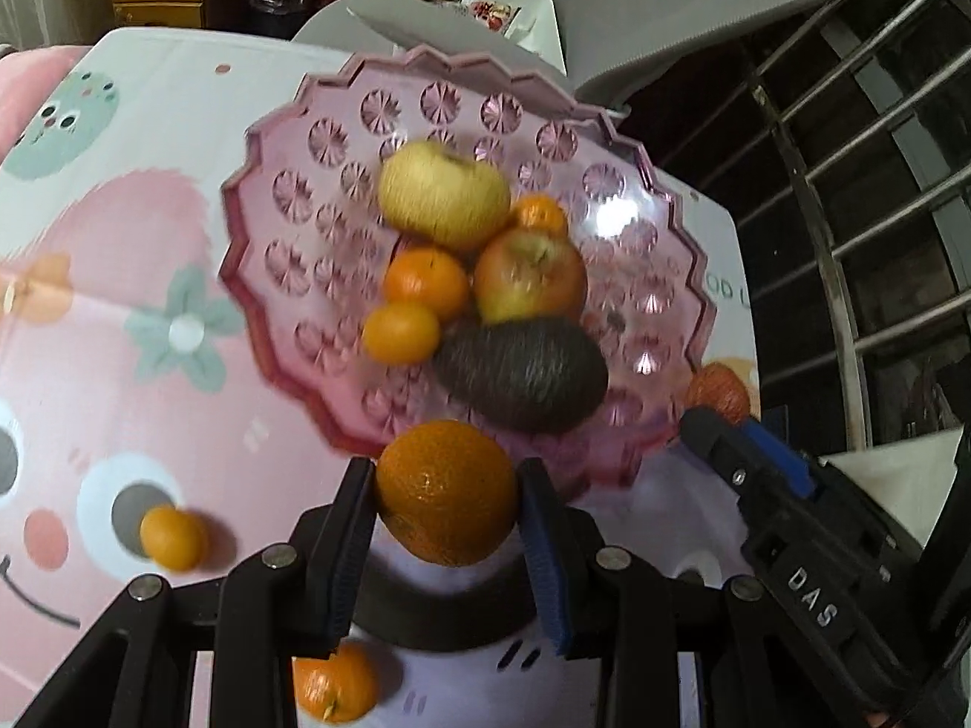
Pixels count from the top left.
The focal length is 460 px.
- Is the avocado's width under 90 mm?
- Yes
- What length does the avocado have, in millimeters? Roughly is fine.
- 79 mm
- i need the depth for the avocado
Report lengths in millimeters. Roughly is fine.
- 192 mm
